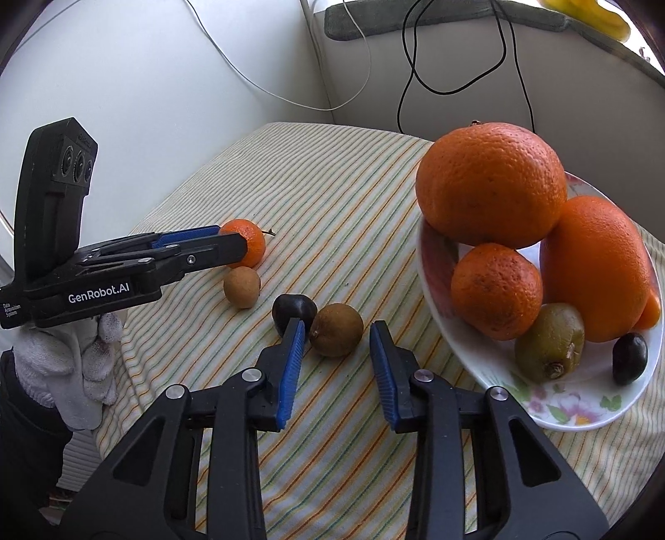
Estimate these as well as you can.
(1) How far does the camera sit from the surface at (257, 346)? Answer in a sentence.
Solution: The distance between the camera and the surface at (257, 346) comes out to 13.6 cm.
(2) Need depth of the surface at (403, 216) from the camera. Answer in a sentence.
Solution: The camera sees the surface at (403, 216) at a depth of 17.8 cm.
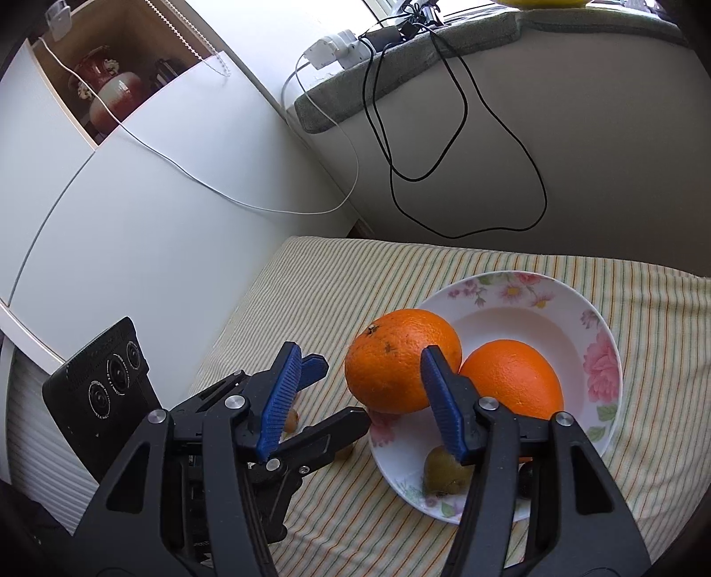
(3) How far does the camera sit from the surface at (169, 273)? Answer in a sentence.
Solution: The distance between the camera and the surface at (169, 273) comes out to 37.9 cm.
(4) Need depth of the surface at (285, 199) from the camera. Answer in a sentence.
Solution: The camera sees the surface at (285, 199) at a depth of 51.6 cm.
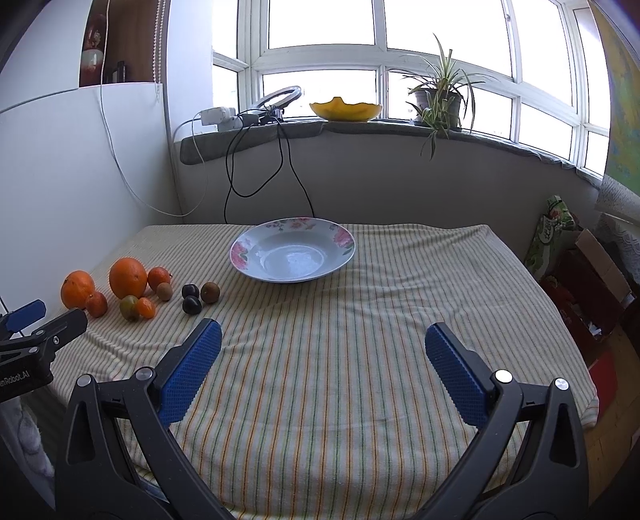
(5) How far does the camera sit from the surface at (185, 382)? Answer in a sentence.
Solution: The distance between the camera and the surface at (185, 382) comes out to 6.8 cm.
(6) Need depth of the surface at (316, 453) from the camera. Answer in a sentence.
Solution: The camera sees the surface at (316, 453) at a depth of 13.6 cm.
